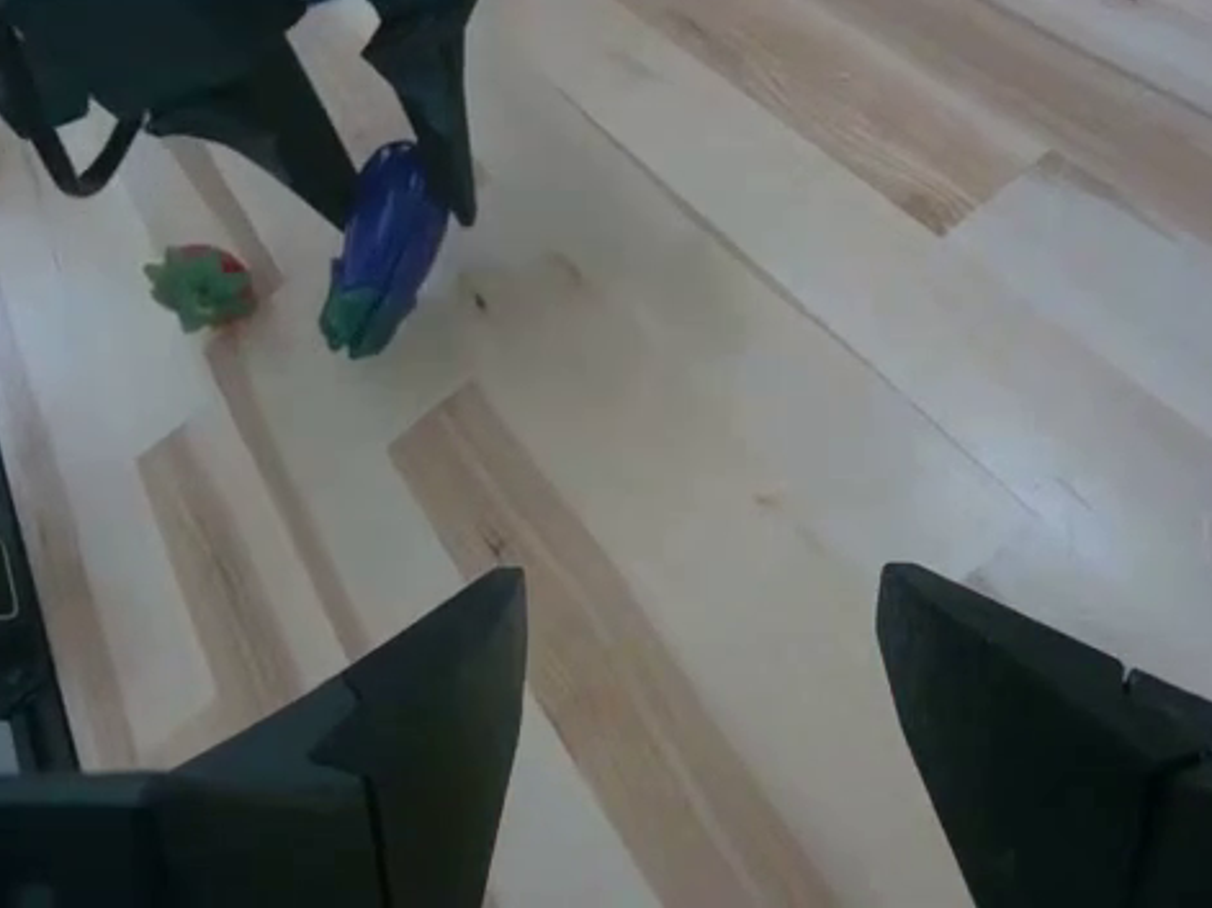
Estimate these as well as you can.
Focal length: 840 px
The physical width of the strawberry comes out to 3.8 centimeters.
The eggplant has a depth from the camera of 28.1 centimeters.
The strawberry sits 31.8 centimeters from the camera.
